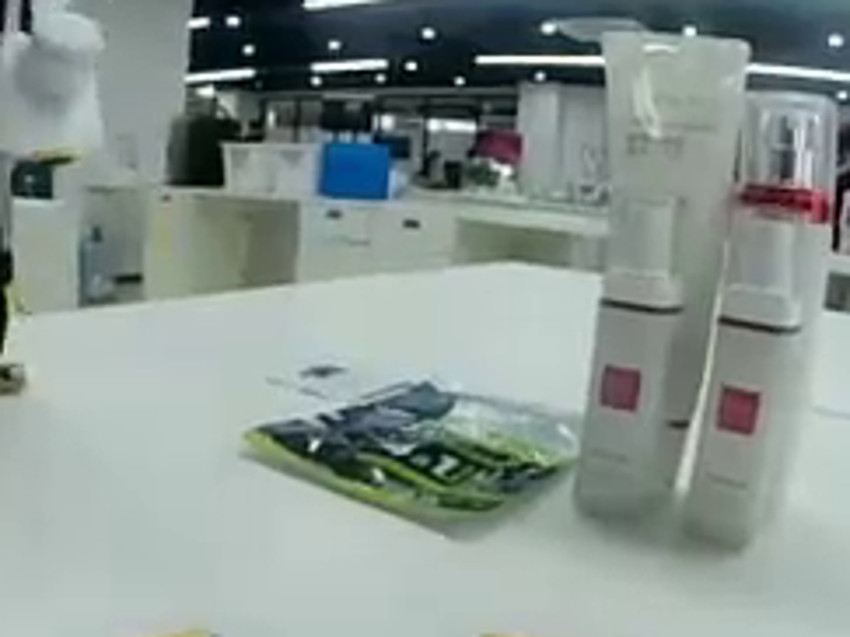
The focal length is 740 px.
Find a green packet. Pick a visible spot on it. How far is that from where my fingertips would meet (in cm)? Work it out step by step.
Where the fingertips would meet: pixel (408, 622), depth ≈ 12.8 cm
Green packet: pixel (428, 453), depth ≈ 32.3 cm
Ahead = object depth - fingertip depth = 32.3 - 12.8 = 19.5 cm
Right of the fingertips ≈ 2.5 cm
Down from the fingertips ≈ 0.4 cm
Straight-line distance = √(ahead² + right² + down²) = √(19.5² + 2.5² + 0.4²) = 19.7 cm
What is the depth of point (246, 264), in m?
3.858
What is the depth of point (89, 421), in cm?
34.9
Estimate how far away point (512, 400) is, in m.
0.417
